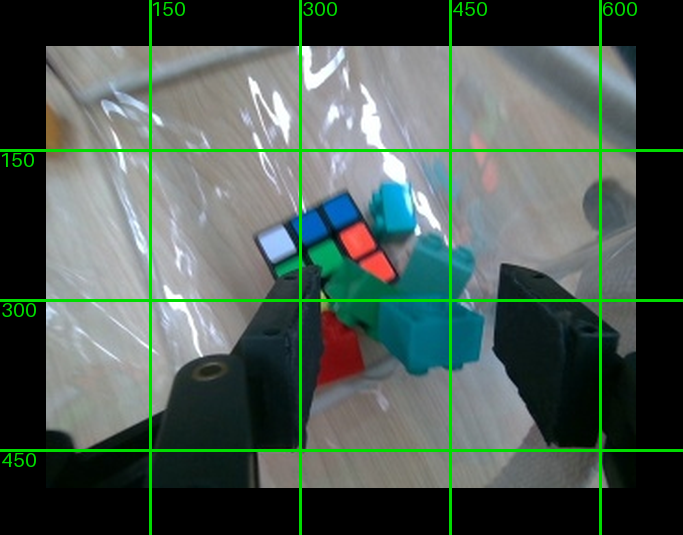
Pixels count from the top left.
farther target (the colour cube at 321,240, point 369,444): point 369,444
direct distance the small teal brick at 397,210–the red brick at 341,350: 0.102 m
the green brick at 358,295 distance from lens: 0.174 m
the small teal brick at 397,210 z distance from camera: 0.238 m
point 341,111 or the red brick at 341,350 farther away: point 341,111
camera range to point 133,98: 0.277 m
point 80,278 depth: 0.252 m
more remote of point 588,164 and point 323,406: point 588,164
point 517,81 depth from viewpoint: 0.303 m
